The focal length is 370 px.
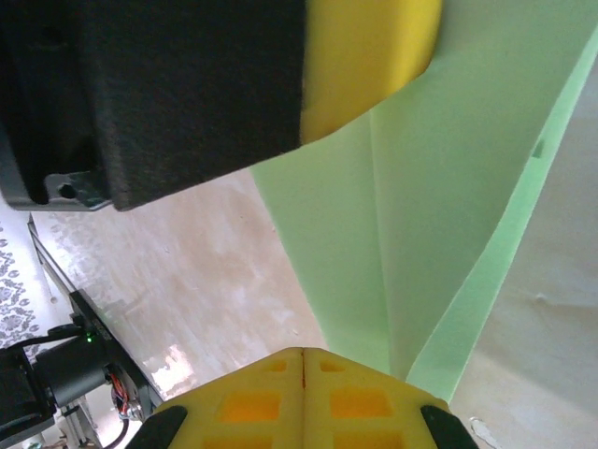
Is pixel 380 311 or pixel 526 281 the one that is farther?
pixel 380 311

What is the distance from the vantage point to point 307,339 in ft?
0.472

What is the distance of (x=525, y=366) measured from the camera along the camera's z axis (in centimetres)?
8.5

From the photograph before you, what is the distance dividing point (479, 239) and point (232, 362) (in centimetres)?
15.9

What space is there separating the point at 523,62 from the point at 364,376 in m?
0.067

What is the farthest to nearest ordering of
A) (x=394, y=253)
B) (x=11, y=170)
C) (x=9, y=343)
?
1. (x=9, y=343)
2. (x=394, y=253)
3. (x=11, y=170)

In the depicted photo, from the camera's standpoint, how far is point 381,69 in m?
0.064

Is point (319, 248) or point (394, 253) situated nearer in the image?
point (394, 253)

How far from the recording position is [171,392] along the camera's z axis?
30.8cm

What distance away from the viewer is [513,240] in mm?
78

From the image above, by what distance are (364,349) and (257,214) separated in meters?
0.062

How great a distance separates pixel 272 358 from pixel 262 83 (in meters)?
0.058

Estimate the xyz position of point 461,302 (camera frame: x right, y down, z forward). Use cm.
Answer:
(4.0, 1.8, 9.1)

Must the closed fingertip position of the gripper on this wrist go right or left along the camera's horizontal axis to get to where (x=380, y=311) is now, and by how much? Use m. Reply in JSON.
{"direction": "right", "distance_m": 0.024}

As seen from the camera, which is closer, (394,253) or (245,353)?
(394,253)

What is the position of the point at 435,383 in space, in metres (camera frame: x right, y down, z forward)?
(0.039, 0.044, 0.103)

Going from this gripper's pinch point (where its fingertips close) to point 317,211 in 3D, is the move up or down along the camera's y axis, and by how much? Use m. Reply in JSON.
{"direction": "up", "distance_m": 0.041}

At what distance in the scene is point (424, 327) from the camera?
10.0 cm

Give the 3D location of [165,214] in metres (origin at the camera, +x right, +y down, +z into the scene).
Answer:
(-0.073, -0.008, 0.202)

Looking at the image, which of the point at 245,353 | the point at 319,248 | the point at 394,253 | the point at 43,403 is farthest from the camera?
the point at 43,403

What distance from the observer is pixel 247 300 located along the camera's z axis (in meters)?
0.168

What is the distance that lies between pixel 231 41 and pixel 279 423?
2.30 inches

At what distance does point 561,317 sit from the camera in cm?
7.7

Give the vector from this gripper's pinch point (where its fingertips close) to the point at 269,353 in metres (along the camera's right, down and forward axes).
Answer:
(-0.014, 0.022, 0.075)

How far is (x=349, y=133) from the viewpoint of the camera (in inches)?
3.92

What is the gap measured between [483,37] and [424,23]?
0.012 meters

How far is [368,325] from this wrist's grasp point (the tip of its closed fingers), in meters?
0.032
